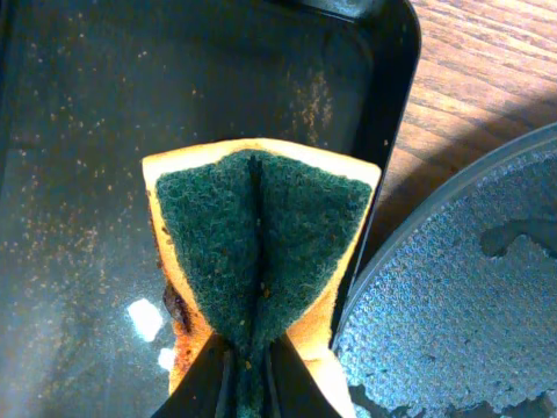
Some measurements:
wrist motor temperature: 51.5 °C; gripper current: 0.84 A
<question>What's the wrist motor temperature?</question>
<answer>The wrist motor is at 51.5 °C.</answer>
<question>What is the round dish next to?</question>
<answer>The dark tray</answer>
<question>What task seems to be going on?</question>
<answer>A gripper seems to be wiping a dirty dark tray with a sponge.</answer>
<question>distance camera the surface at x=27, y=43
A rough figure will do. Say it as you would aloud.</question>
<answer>Seven inches</answer>
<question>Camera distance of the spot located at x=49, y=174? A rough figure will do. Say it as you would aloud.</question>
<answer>Seven inches</answer>
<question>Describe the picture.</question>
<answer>A dark gripper holds a pinched yellow and dark green sponge over a speckled dark tray, with a round bluish dish holding something dark beside it on a wooden surface.</answer>
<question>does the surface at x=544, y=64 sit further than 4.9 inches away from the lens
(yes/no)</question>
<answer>Yes</answer>
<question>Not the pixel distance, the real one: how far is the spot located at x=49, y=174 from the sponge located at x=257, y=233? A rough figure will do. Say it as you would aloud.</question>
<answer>Six inches</answer>
